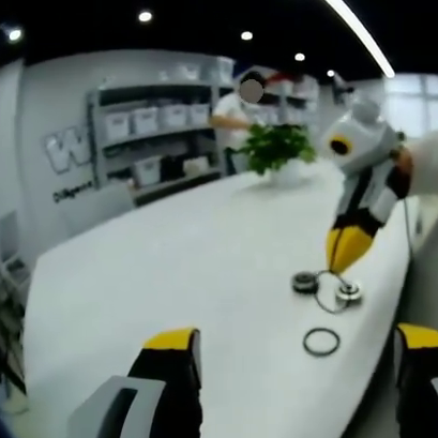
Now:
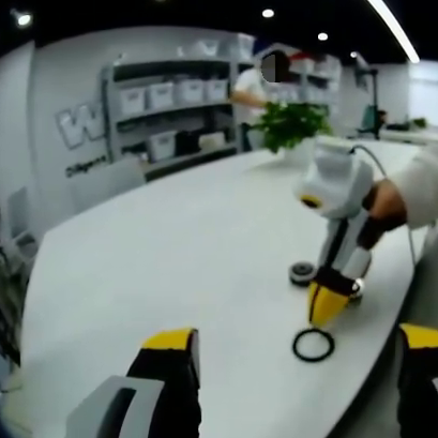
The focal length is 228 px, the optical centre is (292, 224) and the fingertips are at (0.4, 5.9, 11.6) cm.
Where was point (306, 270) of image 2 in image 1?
[309, 278]
